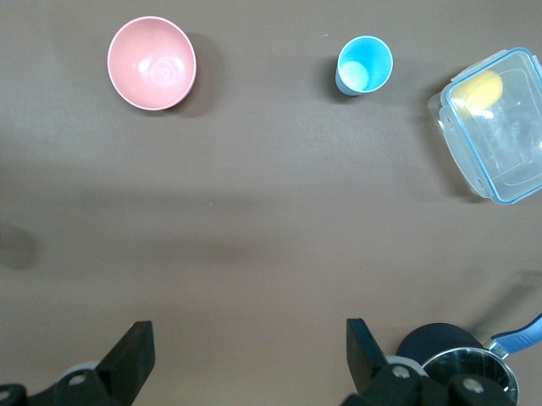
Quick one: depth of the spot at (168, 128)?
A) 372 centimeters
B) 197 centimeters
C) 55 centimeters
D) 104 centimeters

C

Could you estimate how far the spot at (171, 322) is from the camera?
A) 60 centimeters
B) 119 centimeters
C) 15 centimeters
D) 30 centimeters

A

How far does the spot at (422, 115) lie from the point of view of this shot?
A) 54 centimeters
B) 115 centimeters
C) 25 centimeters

A

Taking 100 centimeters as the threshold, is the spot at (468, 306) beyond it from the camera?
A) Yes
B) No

B

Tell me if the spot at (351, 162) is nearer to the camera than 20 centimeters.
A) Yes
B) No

B

